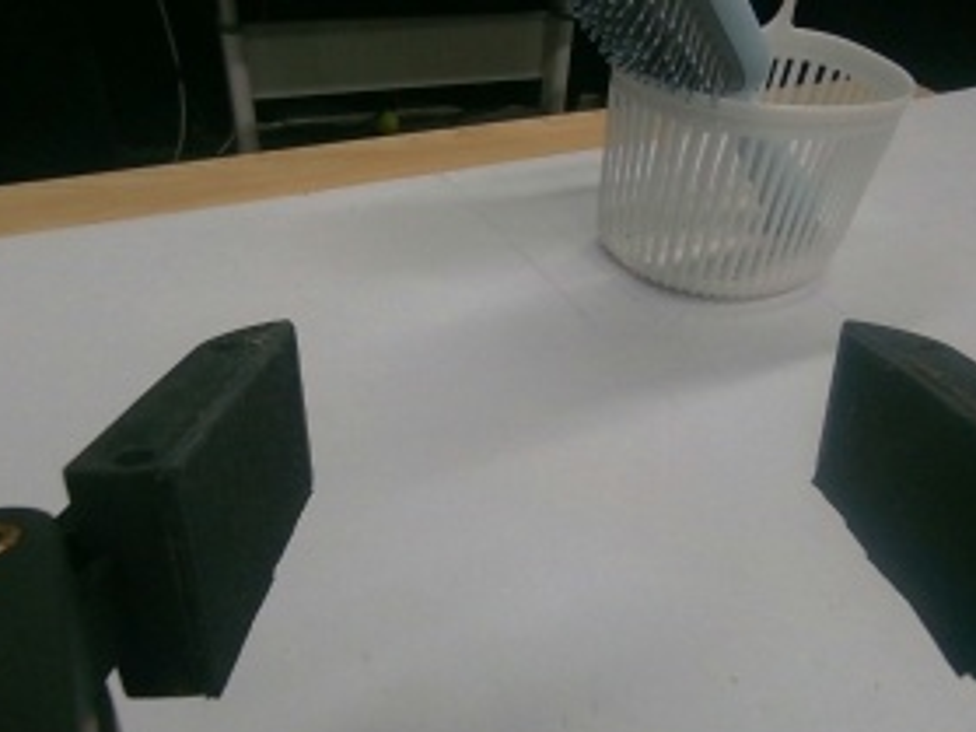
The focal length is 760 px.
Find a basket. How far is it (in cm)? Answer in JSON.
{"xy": [753, 166], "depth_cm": 31.3}
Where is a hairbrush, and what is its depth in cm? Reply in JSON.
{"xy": [680, 40], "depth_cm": 27.6}
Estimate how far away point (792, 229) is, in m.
0.340
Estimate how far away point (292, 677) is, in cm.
20.3
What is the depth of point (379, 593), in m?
0.226
